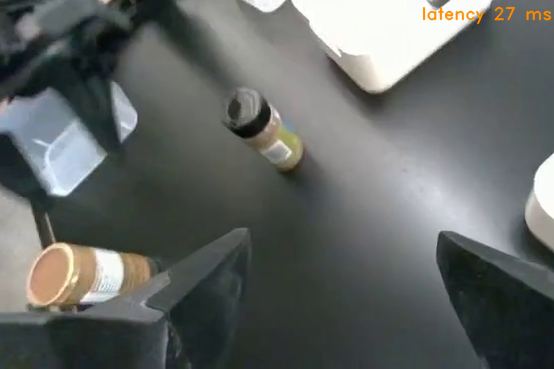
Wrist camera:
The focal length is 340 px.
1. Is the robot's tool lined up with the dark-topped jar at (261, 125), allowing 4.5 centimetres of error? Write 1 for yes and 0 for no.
0
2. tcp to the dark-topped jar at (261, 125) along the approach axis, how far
21.3 centimetres
